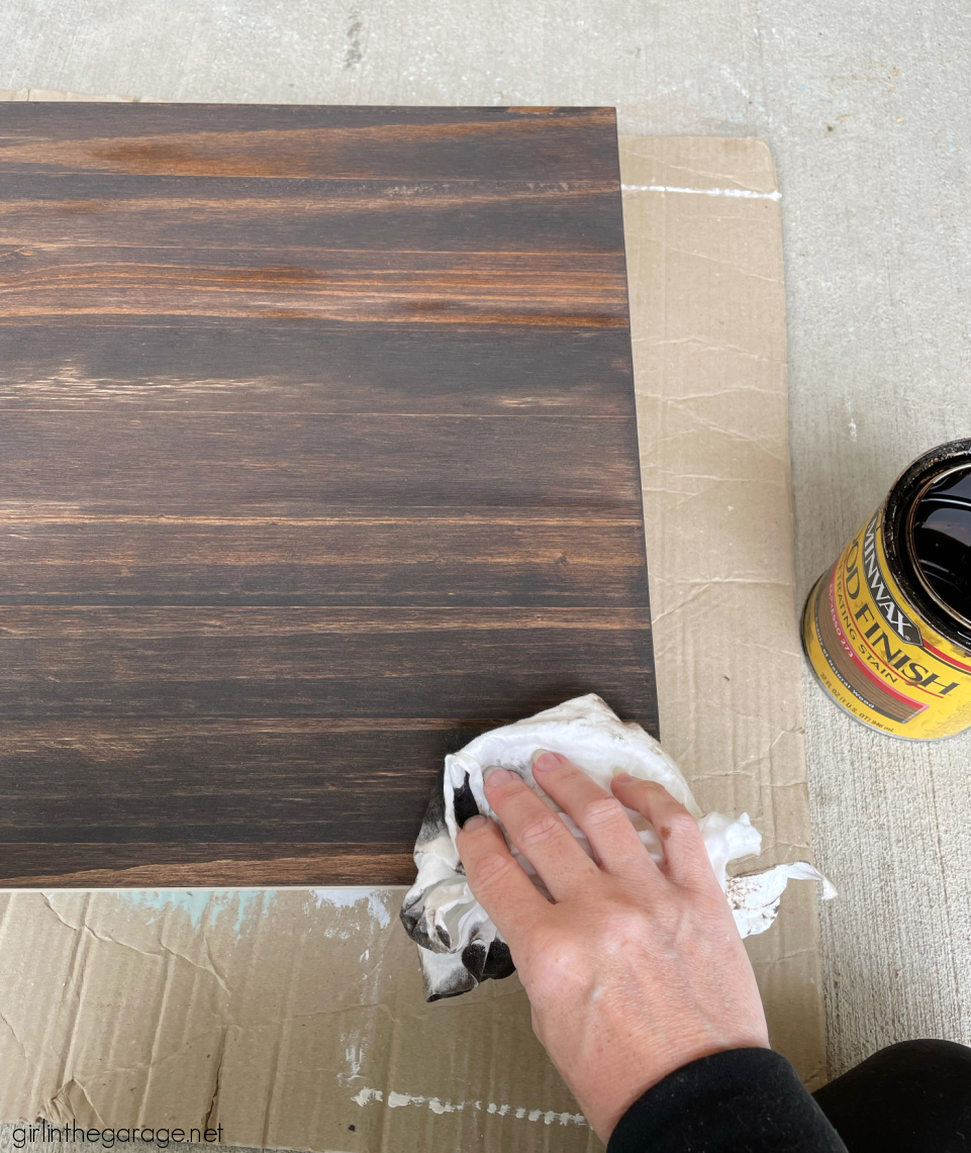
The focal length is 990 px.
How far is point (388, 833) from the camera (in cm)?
48.4
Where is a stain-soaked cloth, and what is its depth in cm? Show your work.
Pixel: (602, 759)
Edges: (418, 869), (744, 814)
Size in the image = sqrt((744 - 418)^2 + (869 - 814)^2) = 331 px
Actual size: about 16.0 cm
Distance = focal length * actual size / size in the image = 990 * 16.0 / 331 = 47.9 cm
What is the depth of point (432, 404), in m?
0.537
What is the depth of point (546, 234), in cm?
56.5
